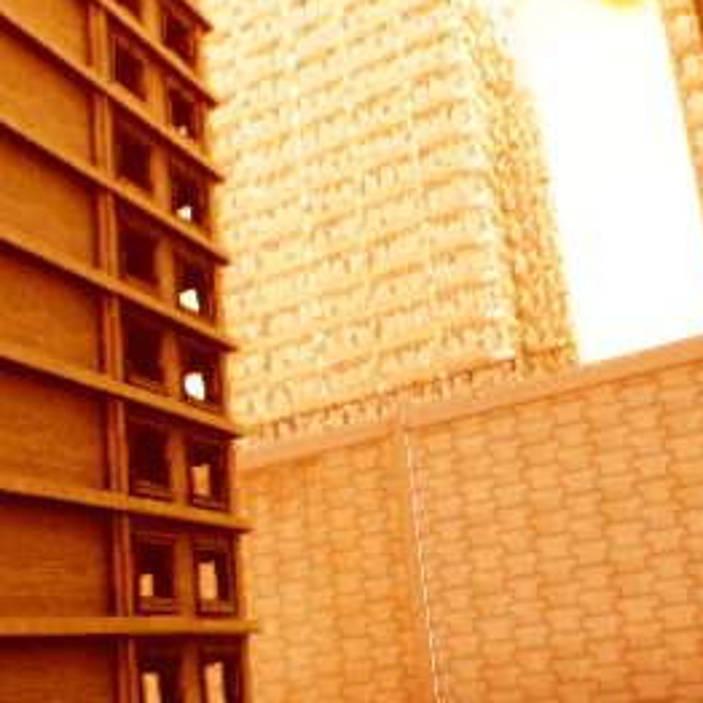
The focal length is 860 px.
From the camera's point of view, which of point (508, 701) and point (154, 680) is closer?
point (508, 701)

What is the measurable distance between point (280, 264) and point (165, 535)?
50.8 meters

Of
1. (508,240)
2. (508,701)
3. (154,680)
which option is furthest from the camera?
(508,240)

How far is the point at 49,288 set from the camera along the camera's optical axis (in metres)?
22.6

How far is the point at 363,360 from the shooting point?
2606 inches

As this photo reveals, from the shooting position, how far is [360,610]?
50190 millimetres

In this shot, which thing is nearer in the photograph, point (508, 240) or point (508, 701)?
point (508, 701)

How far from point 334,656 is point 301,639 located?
8.25 ft

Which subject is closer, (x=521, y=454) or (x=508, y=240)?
(x=521, y=454)

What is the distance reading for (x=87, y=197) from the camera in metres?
25.0

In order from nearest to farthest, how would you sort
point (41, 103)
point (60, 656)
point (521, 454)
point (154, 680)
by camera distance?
point (60, 656) → point (41, 103) → point (521, 454) → point (154, 680)

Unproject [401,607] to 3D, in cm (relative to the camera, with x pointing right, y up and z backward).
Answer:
(303, -1530, -4897)

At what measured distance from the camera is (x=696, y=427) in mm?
43711

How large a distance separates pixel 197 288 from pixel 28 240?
312 inches

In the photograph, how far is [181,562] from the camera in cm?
2371

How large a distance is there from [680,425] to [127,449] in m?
31.6

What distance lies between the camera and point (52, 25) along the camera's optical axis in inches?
1018

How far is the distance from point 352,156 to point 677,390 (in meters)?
36.2

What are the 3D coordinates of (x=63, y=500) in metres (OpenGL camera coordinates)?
(-6.60, -3.59, -20.30)

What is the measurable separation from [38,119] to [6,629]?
43.3 ft

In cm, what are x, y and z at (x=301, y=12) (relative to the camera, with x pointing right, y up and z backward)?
(-367, 2792, -7925)

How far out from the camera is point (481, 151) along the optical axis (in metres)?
68.3

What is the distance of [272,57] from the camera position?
261 feet
